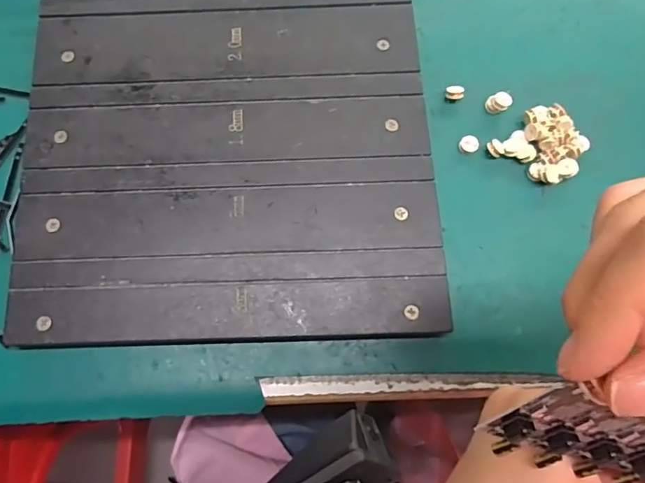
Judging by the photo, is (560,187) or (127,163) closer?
(127,163)

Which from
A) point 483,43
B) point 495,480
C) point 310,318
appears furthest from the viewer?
point 483,43

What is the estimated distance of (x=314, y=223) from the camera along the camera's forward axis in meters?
0.26

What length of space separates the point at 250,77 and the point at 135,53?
0.234 feet

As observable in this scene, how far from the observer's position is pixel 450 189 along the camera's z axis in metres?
0.29

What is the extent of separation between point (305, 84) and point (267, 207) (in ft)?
0.26

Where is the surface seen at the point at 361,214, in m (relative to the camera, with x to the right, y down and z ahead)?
(0.019, -0.014, 0.267)

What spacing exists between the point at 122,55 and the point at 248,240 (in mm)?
137

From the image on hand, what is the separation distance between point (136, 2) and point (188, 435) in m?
0.36

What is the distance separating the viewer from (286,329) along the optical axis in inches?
9.76

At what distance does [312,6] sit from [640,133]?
0.684 ft

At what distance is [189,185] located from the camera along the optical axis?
0.861ft

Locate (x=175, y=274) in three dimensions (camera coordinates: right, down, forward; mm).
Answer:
(-78, 17, 249)

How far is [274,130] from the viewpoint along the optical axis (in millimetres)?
274

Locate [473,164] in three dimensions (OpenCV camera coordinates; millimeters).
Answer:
(86, -45, 297)

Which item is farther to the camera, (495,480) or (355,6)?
(355,6)

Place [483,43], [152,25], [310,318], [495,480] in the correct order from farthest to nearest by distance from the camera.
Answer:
[483,43], [152,25], [310,318], [495,480]

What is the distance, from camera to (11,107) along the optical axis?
279 mm

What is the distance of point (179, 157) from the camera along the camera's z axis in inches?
10.44

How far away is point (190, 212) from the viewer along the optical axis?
25.8 cm

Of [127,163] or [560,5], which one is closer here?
[127,163]

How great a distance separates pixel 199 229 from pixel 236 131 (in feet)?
0.20

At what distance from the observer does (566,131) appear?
0.30m
